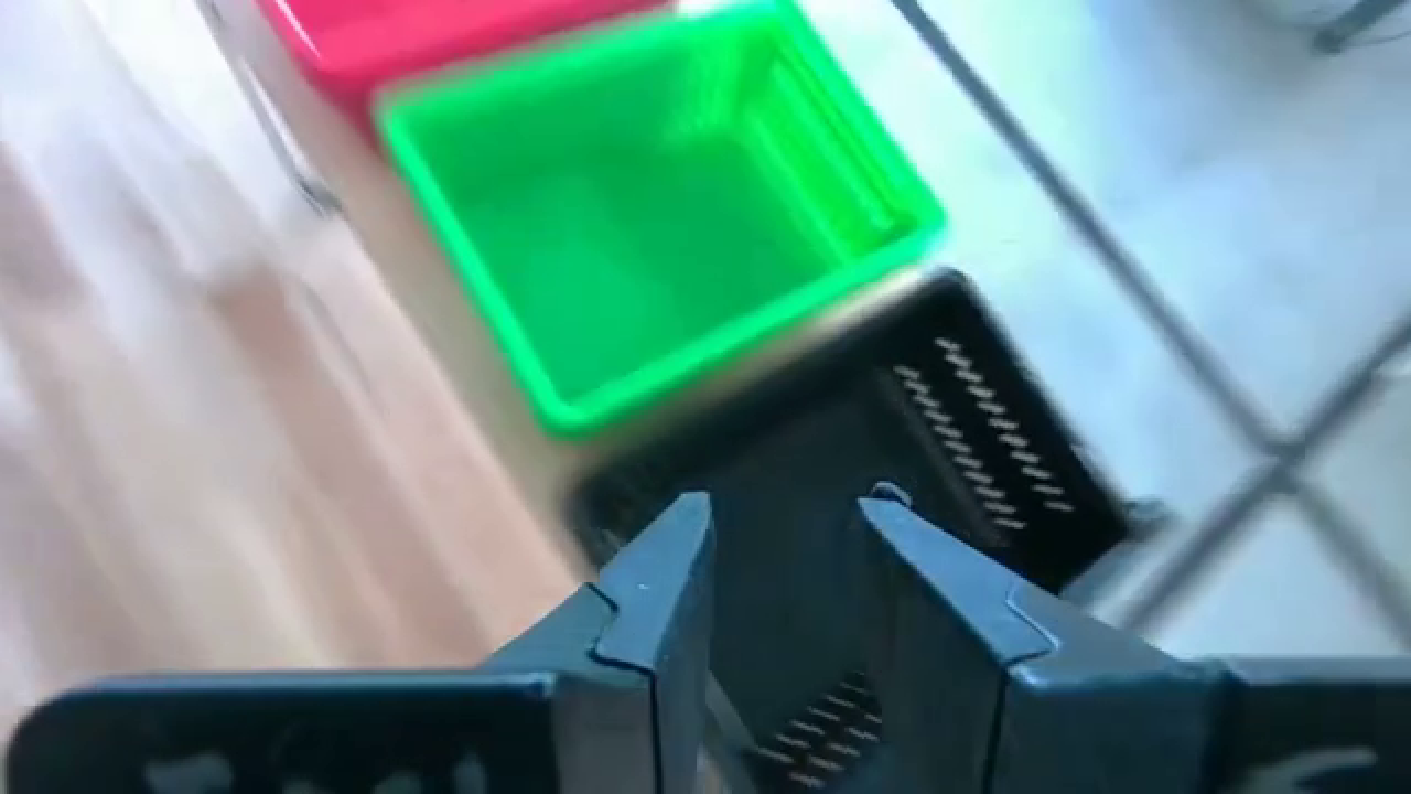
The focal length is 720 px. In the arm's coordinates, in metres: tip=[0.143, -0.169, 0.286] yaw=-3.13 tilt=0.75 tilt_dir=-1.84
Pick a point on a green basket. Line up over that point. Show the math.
Green basket: at (669, 188)
Spot straight below the gripper: (597, 623)
Offset right in the image: about 0.007 m
Offset up in the image: about 0.175 m
Image right, in the arm's axes = (cos(yaw), sin(yaw)) = (cos(-3.13), sin(-3.13)) = (-1.000, -0.012)
Image up, in the arm's axes = (-sin(yaw), cos(yaw)) = (0.012, -1.000)
Move = offset right * image right + offset up * image up = 0.007 * (-1.000, -0.012) + 0.175 * (0.012, -1.000) = (-0.005, -0.175) m
Target = tip + move = (0.143, -0.169) + (-0.005, -0.175) = (0.138, -0.344) m
Length of the move = sqrt((-0.005)^2 + (-0.175)^2) = 0.175 m
Lined up to begin with (within 0.02 m)? 0.175 >= 0.02, so no
